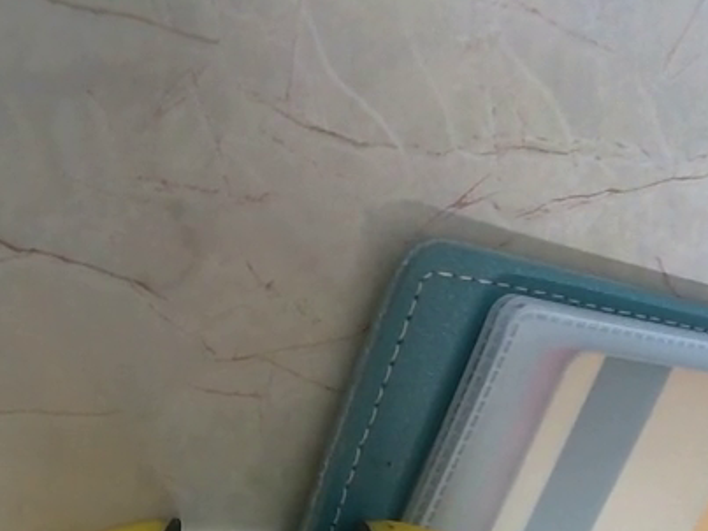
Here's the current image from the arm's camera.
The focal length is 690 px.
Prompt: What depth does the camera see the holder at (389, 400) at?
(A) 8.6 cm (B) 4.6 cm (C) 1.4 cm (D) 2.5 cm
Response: A

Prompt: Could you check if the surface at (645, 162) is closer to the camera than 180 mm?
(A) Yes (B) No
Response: A

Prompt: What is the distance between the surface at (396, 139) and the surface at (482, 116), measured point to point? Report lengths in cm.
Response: 1.1 cm.

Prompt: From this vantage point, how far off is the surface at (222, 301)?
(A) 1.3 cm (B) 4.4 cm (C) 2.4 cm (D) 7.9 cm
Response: D

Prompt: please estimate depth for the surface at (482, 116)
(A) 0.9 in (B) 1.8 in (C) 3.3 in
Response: C

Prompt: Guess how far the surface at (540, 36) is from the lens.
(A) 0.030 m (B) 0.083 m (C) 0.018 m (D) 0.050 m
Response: B

